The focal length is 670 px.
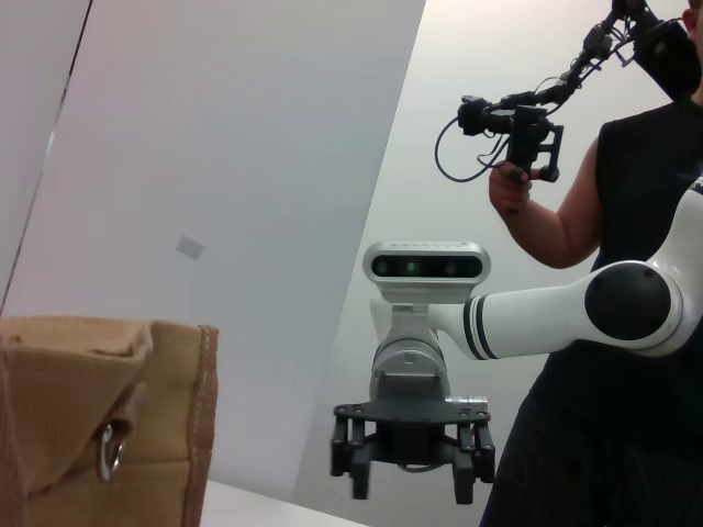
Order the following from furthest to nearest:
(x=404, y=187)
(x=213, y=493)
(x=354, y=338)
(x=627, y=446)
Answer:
(x=404, y=187) > (x=354, y=338) > (x=627, y=446) > (x=213, y=493)

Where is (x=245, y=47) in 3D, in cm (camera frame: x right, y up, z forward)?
(-12.2, 27.1, 83.2)

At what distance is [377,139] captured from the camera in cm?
83.0

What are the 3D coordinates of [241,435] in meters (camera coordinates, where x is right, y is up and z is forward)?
(-0.127, -0.208, 0.827)

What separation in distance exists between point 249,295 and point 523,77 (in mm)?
2306

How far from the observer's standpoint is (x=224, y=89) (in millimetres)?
832

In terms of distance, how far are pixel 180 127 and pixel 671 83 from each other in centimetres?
119.7

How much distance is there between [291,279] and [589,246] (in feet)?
2.041

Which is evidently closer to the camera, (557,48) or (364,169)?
(364,169)

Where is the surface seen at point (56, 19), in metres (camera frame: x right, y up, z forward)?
(-0.328, 0.283, 0.772)

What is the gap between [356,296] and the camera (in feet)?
7.037

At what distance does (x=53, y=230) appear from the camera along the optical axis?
32.64 inches

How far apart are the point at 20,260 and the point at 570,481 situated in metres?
0.883

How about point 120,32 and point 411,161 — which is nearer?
point 120,32

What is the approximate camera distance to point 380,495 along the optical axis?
7.195 ft

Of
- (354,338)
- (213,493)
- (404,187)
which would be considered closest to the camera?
(213,493)

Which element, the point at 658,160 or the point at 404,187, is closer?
the point at 658,160

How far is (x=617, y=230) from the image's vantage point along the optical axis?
1110 mm

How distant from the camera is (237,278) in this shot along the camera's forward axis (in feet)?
2.718

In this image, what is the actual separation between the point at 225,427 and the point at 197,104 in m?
0.401

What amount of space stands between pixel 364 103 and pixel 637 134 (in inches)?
21.84

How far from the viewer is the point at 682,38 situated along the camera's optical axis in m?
1.458

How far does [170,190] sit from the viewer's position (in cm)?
83.0
